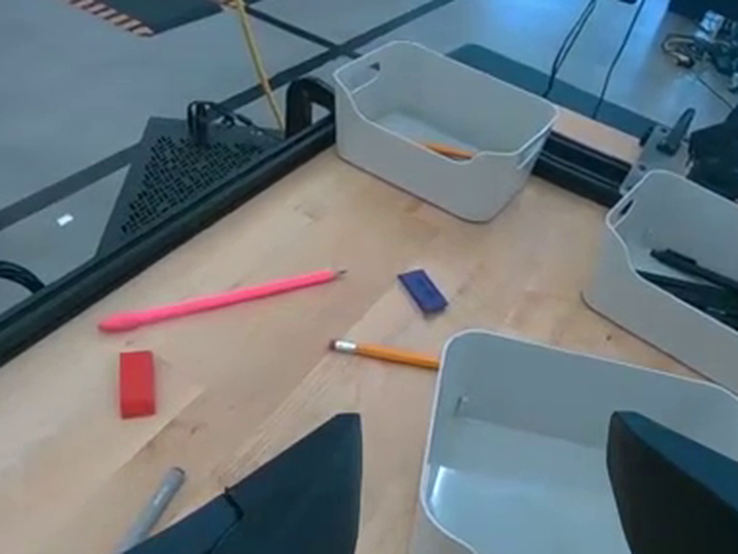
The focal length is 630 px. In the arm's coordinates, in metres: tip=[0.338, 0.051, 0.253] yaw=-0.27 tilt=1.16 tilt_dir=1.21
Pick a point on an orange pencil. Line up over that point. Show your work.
Orange pencil: pixel (363, 349)
Going straight down, the gripper lands: below the image
Offset right in the image ≈ -0.010 m
Offset up in the image ≈ 0.259 m
Image right, in the arm's axes = (cos(yaw), sin(yaw)) = (cos(-0.27), sin(-0.27)) = (0.964, -0.267)
Image up, in the arm's axes = (-sin(yaw), cos(yaw)) = (0.267, 0.964)
Move = offset right × image right + offset up × image up = -0.010 × (0.964, -0.267) + 0.259 × (0.267, 0.964) = (0.060, 0.252) m
New position = tip + move = (0.338, 0.051) + (0.060, 0.252) = (0.398, 0.303) m
Distance to move = √(0.060² + 0.252²) = 0.259 m
Lined up already (within 0.02 m)? 0.259 ≥ 0.02, so no
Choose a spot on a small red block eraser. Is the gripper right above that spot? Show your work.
Small red block eraser: pixel (136, 359)
Going straight down, the gripper lands: below the image
Offset right in the image ≈ -0.159 m
Offset up in the image ≈ 0.221 m
Image right, in the arm's axes = (cos(yaw), sin(yaw)) = (cos(-0.27), sin(-0.27)) = (0.964, -0.267)
Image up, in the arm's axes = (-sin(yaw), cos(yaw)) = (0.267, 0.964)
Move = offset right × image right + offset up × image up = -0.159 × (0.964, -0.267) + 0.221 × (0.267, 0.964) = (-0.094, 0.255) m
New position = tip + move = (0.338, 0.051) + (-0.094, 0.255) = (0.244, 0.306) m
Distance to move = √((-0.094)² + 0.255²) = 0.272 m
Lined up (within 0.02 m)? 0.272 ≥ 0.02, so no
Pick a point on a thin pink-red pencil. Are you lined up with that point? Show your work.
Thin pink-red pencil: pixel (126, 320)
Going straight down, the gripper lands: below the image
Offset right in the image ≈ -0.176 m
Offset up in the image ≈ 0.254 m
Image right, in the arm's axes = (cos(yaw), sin(yaw)) = (cos(-0.27), sin(-0.27)) = (0.964, -0.267)
Image up, in the arm's axes = (-sin(yaw), cos(yaw)) = (0.267, 0.964)
Move = offset right × image right + offset up × image up = -0.176 × (0.964, -0.267) + 0.254 × (0.267, 0.964) = (-0.102, 0.292) m
New position = tip + move = (0.338, 0.051) + (-0.102, 0.292) = (0.236, 0.343) m
Distance to move = √((-0.102)² + 0.292²) = 0.309 m
Lined up (within 0.02 m)? 0.309 ≥ 0.02, so no
